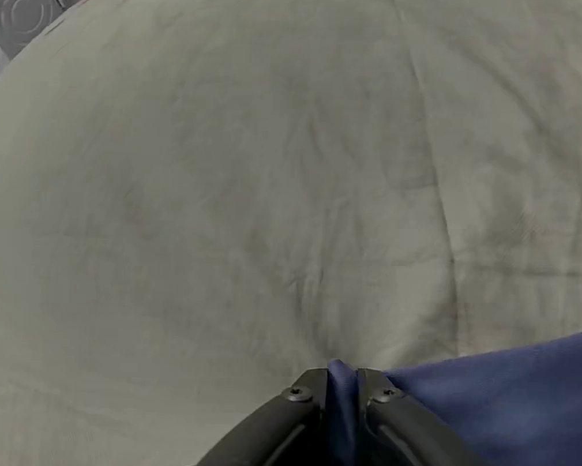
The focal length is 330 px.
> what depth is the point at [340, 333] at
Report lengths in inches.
4.1 in.
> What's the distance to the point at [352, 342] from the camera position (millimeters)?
102 mm.
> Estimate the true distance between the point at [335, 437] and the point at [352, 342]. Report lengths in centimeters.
3.1 cm.
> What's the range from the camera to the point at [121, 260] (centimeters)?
14.3 cm.
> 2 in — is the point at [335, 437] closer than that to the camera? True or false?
False.
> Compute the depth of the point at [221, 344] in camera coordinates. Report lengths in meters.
0.113 m.
